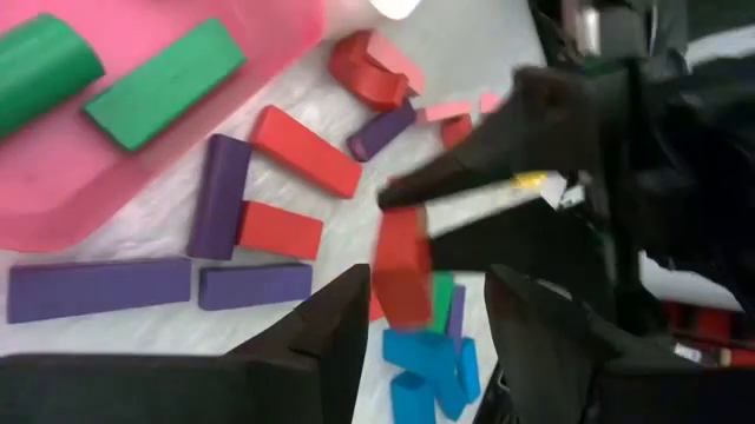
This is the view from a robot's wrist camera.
Would the purple bar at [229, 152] have to move leftward in the picture to reach its centre?

no

In which direction, right or left, would the purple bar travel across the frame if it were brought toward the middle?

right

Would a robot be mistaken if it reported that the purple block at [74, 289] appears right of the blue block at [413, 399] in the camera image?

yes

If you nudge a selection box from the green block at [153, 94] to the blue block at [413, 399] on this image using arrow keys, do you press left or right?

right

Starting at the camera, which would the arm touch after the shorter straight move, the purple bar or the blue block at [413, 399]?

the purple bar

